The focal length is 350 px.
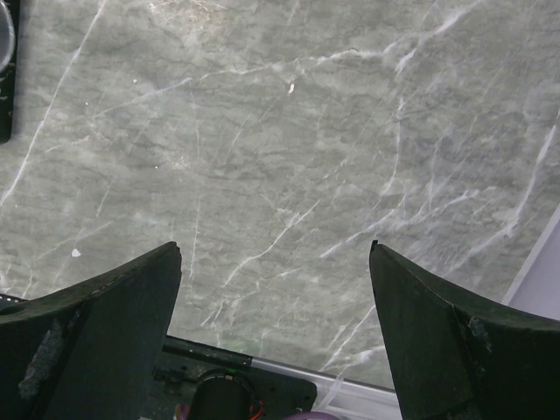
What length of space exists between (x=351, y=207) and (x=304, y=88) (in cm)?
11.2

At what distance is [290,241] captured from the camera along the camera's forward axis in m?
0.329

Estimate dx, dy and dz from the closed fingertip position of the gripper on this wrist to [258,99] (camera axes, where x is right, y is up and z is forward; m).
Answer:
(-0.018, 0.109, 0.136)

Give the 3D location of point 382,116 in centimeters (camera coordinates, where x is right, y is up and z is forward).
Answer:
(8.1, 7.6, 28.7)

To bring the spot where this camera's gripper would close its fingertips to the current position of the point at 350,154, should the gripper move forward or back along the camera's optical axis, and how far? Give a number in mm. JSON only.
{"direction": "forward", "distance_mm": 150}

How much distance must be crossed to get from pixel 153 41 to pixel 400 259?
0.853ft

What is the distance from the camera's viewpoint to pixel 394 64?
273 mm

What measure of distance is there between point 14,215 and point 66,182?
0.069m

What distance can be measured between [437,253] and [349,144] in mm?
137

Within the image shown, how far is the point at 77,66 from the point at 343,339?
1.173 feet

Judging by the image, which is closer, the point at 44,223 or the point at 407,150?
the point at 407,150

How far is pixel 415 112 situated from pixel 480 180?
8.7 cm

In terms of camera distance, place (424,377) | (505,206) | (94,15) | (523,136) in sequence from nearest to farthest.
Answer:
(424,377) < (94,15) < (523,136) < (505,206)

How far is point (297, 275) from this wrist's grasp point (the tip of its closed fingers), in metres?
0.199

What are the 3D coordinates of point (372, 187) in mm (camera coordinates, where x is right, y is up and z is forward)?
(77, 18, 309)

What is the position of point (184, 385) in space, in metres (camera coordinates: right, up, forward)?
(-0.115, -0.200, 0.385)

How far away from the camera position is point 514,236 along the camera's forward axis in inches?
12.62

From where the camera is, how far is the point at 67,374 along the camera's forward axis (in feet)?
0.241

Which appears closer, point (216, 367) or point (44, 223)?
point (44, 223)

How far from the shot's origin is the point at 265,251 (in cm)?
33.4

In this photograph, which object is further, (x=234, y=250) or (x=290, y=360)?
(x=290, y=360)

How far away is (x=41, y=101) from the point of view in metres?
0.292

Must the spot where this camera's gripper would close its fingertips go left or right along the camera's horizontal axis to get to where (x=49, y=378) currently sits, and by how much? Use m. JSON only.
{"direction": "left", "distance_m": 0.042}

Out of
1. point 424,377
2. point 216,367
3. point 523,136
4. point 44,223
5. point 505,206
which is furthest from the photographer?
point 216,367

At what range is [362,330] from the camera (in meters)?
0.362

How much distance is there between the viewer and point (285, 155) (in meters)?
0.301

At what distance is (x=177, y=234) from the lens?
1.084ft
